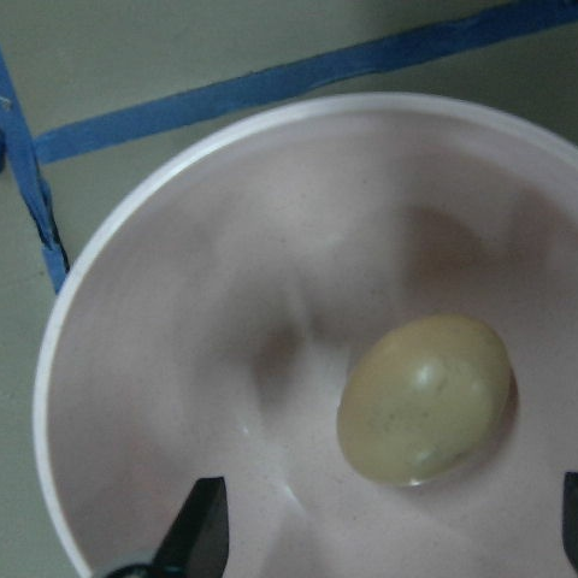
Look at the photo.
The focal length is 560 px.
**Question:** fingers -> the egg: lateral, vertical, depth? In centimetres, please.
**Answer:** right by 0.9, up by 3.1, back by 0.7

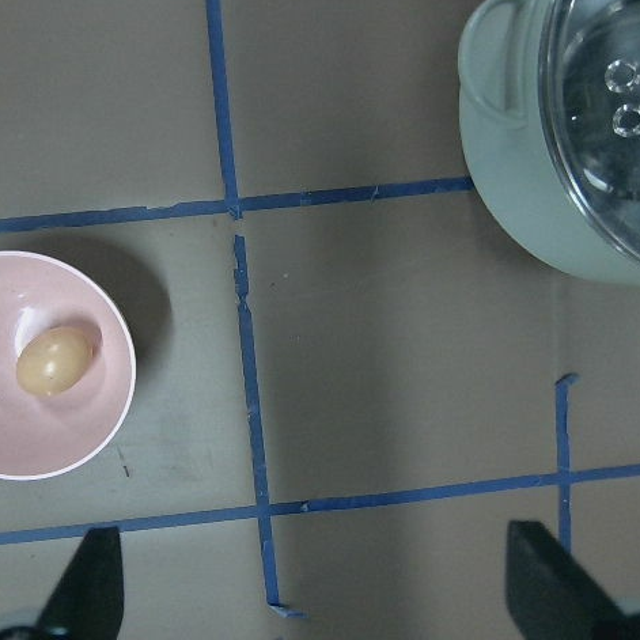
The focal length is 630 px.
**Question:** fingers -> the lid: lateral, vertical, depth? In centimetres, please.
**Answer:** right by 22.0, up by 20.8, forward by 26.8

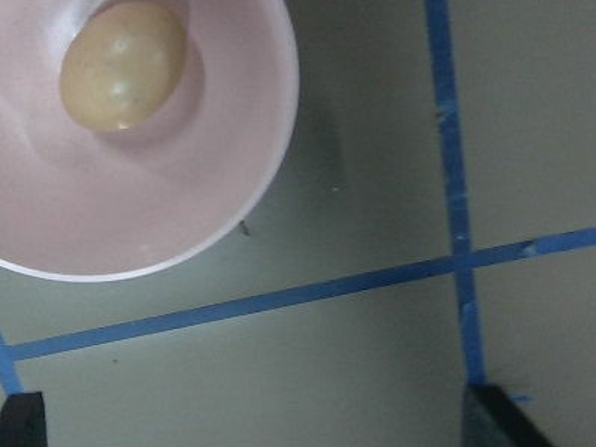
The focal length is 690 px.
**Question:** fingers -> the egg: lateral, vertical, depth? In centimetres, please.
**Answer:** left by 3.9, up by 8.2, forward by 9.9

